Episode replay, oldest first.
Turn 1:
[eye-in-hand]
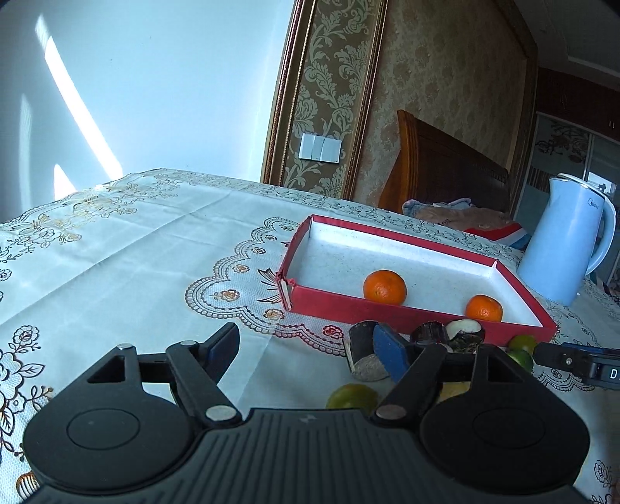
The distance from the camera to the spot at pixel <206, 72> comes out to 72.2 cm.
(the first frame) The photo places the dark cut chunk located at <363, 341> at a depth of 19.5 cm.
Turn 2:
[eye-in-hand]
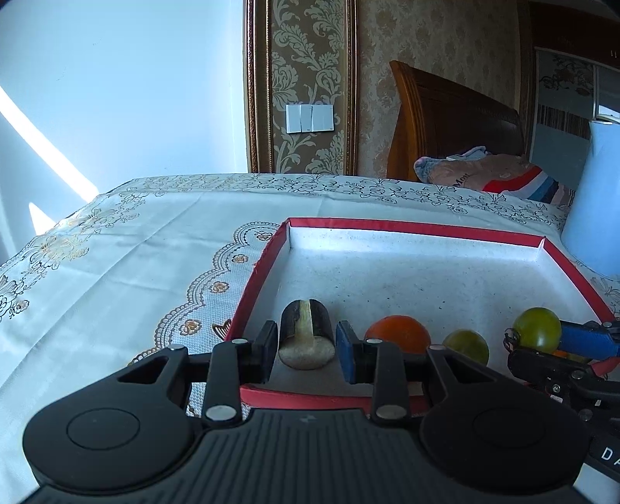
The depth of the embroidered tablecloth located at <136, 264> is 28.5 cm.
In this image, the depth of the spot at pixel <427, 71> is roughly 110.5 cm.
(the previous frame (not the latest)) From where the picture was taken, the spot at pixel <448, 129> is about 146.8 cm away.
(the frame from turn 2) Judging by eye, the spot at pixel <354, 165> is 102.4 cm from the camera.
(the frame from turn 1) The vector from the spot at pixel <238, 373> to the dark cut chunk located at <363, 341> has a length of 8.8 cm.
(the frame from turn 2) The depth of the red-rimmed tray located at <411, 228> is 28.6 cm.
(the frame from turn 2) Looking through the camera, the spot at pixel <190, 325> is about 21.1 cm away.
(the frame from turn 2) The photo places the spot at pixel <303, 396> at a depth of 12.8 cm.
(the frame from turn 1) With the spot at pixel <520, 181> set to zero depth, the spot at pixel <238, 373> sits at -241.3 cm.
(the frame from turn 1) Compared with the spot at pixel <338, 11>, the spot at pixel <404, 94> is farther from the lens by 40.8 cm.
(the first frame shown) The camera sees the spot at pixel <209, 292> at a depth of 25.9 cm.
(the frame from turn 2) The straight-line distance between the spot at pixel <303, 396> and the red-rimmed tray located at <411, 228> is 21.5 cm.
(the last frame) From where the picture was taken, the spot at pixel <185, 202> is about 44.5 cm away.
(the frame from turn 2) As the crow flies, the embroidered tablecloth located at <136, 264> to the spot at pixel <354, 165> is 89.5 cm.
